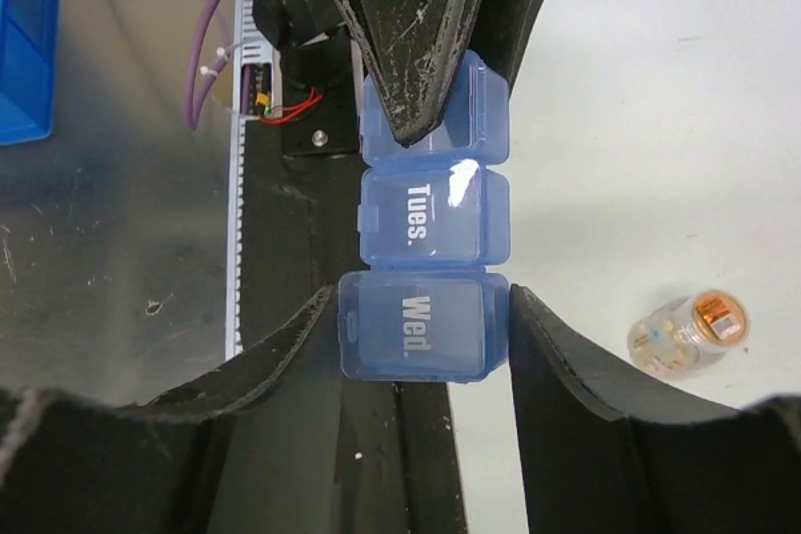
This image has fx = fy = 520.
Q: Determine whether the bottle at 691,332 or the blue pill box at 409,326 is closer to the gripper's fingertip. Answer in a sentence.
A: Of the bottle at 691,332 and the blue pill box at 409,326, the one closer to the gripper's fingertips is the blue pill box.
